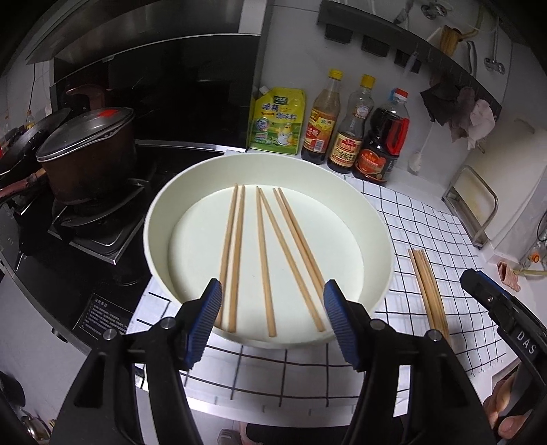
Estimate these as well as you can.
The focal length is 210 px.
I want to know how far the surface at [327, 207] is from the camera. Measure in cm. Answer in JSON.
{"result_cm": 33.9}
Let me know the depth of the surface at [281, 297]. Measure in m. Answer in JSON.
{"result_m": 0.219}
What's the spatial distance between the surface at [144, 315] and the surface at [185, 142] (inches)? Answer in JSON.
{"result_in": 17.7}
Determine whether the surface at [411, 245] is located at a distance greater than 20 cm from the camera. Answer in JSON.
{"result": true}
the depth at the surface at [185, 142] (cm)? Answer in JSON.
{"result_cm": 48.6}
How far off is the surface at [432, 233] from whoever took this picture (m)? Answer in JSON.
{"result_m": 0.389}
